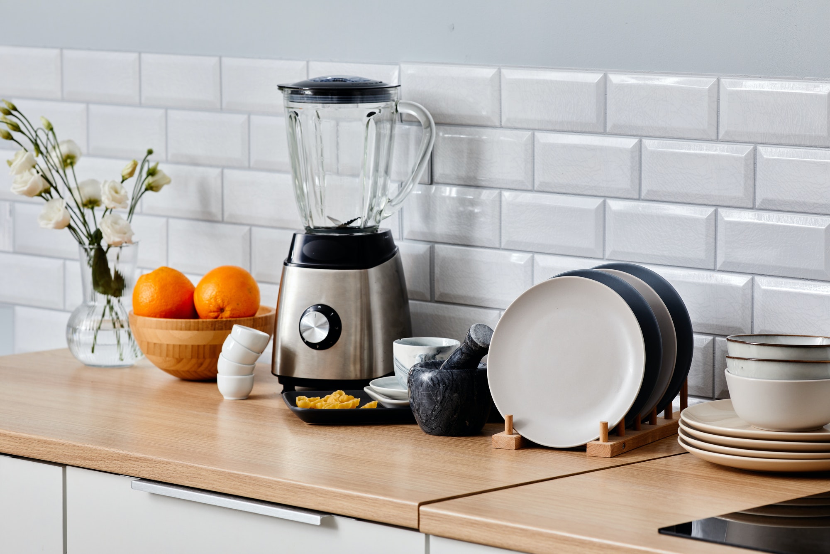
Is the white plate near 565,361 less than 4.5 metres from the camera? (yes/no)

yes

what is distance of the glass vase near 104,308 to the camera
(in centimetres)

Close to 243.8 centimetres.

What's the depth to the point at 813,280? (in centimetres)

Somewhere near 203.3 centimetres.

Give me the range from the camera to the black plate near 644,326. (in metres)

Somewhere near 1.941 metres.

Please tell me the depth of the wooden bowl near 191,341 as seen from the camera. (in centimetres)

The camera is 230.6 centimetres from the wooden bowl near 191,341.

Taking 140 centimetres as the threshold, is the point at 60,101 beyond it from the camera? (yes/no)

yes

